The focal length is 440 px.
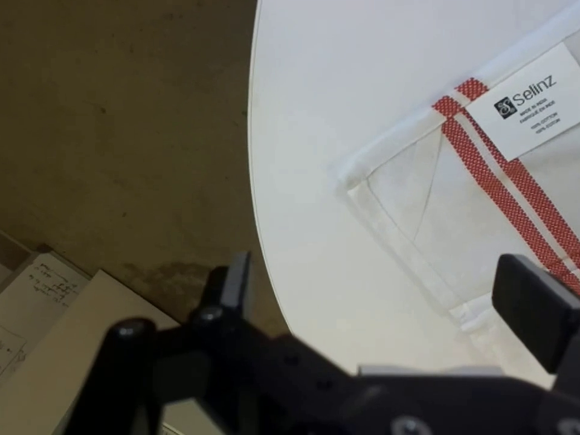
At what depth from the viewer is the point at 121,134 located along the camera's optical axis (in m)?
1.21

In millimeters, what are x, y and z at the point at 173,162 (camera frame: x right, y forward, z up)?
(-322, 1227, 153)

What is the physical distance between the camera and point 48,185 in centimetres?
137.1

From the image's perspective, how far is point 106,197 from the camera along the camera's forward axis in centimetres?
135.2

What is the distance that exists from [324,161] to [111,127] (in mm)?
1077

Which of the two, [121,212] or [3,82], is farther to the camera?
[121,212]

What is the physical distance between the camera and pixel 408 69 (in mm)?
236

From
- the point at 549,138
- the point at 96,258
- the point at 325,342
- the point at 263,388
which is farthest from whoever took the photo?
the point at 96,258

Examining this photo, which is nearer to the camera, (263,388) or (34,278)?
(263,388)

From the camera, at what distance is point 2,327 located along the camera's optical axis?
1.30 meters

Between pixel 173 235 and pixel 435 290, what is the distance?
116.8 centimetres

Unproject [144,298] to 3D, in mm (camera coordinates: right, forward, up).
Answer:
(-522, 1587, -291)

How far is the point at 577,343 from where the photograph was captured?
0.10m

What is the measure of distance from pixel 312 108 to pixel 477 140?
0.10 meters

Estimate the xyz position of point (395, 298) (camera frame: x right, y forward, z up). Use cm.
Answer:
(7.8, 32.9, -6.0)

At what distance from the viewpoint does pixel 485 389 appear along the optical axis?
0.304 feet

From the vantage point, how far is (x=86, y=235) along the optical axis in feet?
4.80

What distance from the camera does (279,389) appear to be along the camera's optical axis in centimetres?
8.6

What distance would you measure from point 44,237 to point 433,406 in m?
1.66

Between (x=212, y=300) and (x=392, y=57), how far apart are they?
0.17 metres

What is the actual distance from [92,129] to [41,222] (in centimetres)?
45.4

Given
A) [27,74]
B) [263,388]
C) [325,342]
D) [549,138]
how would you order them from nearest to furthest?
[263,388] < [549,138] < [325,342] < [27,74]
